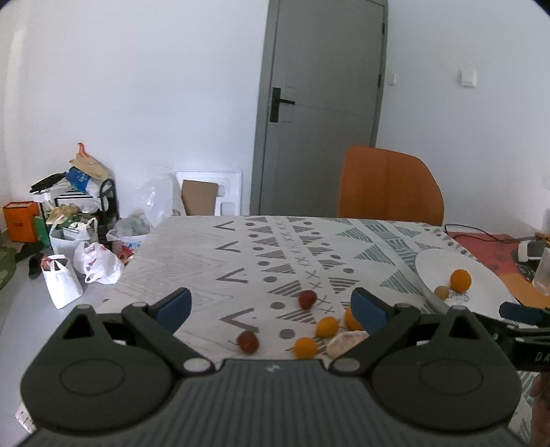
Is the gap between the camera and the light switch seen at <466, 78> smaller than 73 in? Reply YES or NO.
YES
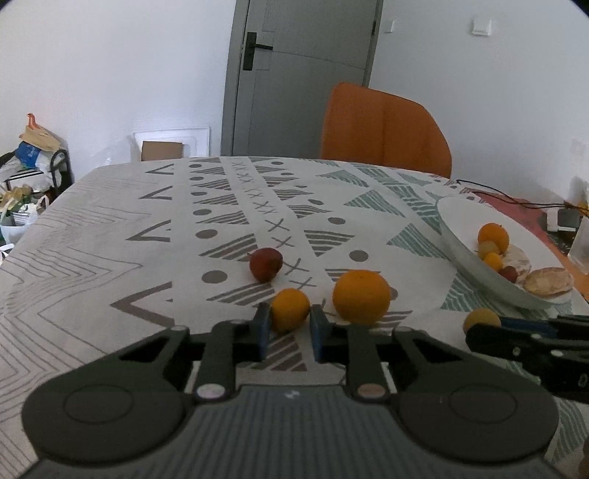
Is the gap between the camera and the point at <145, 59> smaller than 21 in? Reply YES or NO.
NO
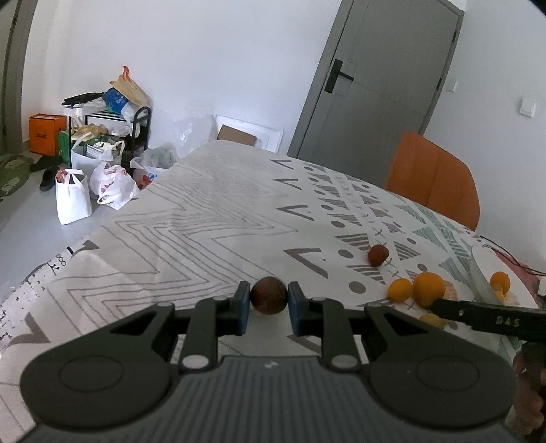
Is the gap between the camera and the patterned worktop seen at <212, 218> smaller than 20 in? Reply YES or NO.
YES
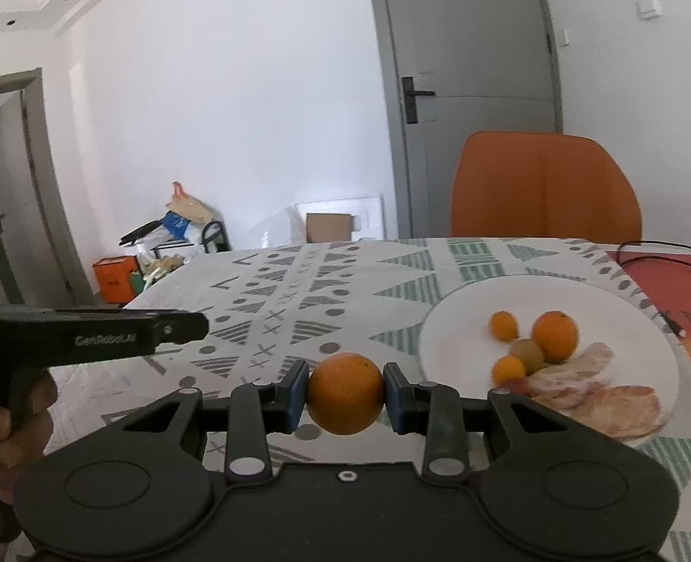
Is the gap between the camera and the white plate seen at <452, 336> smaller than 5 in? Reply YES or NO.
NO
